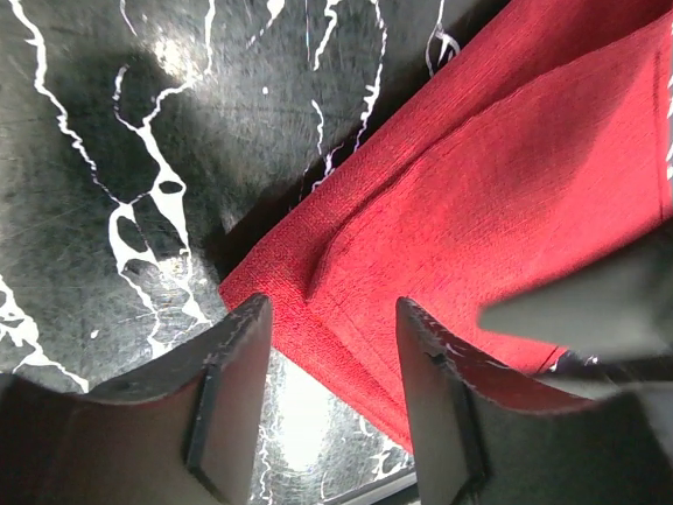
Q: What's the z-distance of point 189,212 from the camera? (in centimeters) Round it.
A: 15 centimeters.
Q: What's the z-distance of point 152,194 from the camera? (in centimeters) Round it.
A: 14 centimeters.
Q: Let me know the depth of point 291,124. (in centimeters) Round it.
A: 16 centimeters.
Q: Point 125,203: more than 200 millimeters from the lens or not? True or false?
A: False.
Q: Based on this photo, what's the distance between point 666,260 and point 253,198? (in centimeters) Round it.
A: 14 centimeters.
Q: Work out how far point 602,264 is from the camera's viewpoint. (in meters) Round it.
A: 0.17 meters.
